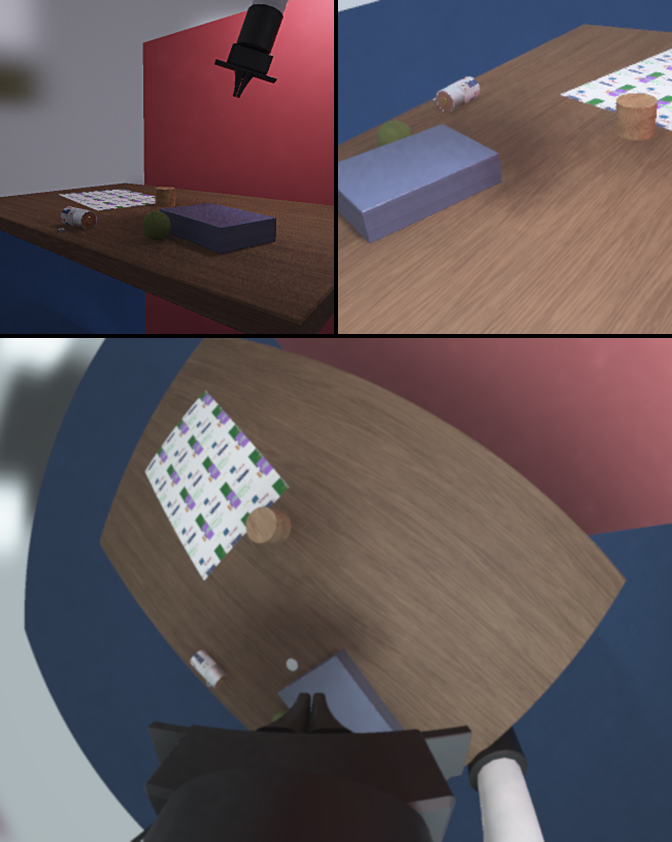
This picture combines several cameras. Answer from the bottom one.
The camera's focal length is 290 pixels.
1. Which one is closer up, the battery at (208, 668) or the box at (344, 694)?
Pretty sure it's the box.
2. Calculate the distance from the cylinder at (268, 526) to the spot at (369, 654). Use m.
The distance is about 0.214 m.
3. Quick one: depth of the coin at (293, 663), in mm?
Roughly 415 mm.
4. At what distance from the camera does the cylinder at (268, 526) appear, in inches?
It's 14.2 in away.
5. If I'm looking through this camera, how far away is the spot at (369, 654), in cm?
I'd estimate 37.9 cm.
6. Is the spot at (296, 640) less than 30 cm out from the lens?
No
